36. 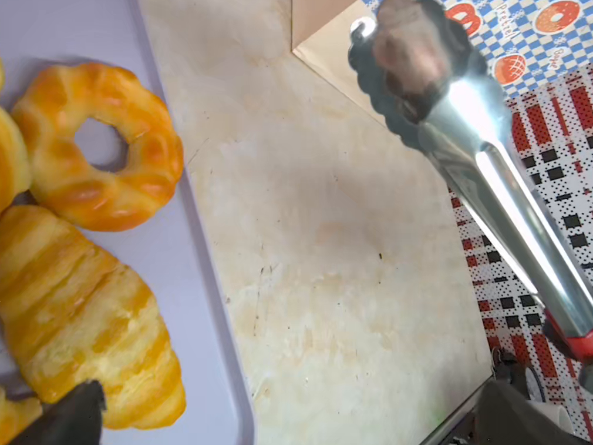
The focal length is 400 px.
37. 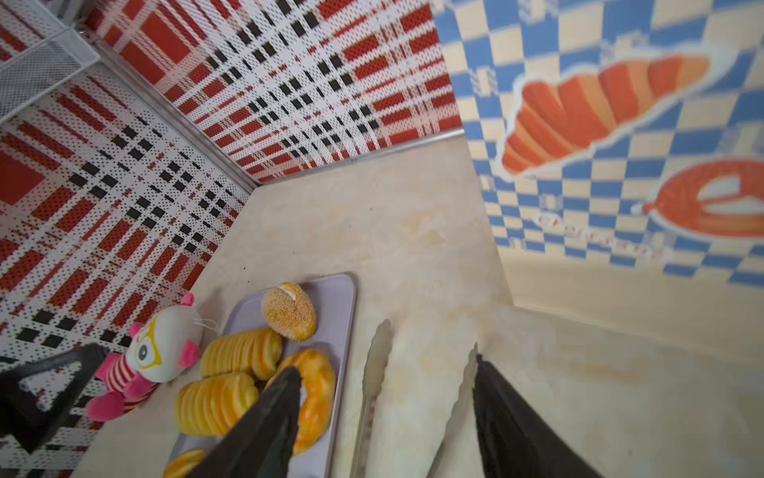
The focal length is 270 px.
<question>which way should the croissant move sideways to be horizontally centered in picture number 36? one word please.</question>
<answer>right</answer>
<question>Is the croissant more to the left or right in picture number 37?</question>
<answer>right</answer>
